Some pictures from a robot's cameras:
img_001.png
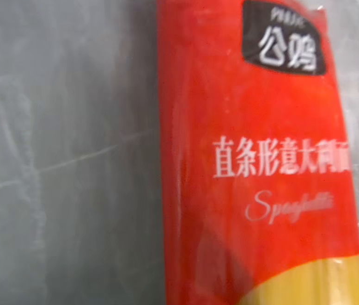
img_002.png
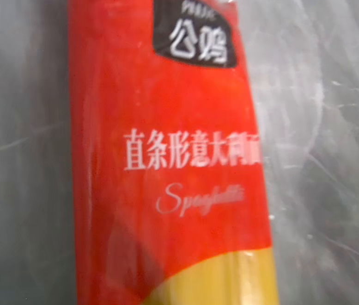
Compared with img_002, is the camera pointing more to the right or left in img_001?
Left
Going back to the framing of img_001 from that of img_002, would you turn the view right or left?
Left
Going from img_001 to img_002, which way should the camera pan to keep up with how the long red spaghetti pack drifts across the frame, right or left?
Left
